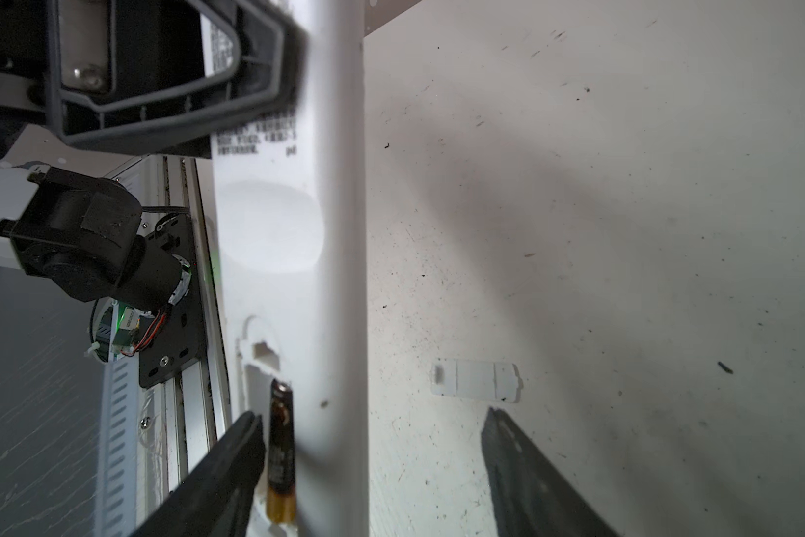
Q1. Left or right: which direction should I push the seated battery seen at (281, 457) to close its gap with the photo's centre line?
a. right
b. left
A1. a.

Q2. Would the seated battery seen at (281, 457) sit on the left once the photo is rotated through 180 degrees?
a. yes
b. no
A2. b.

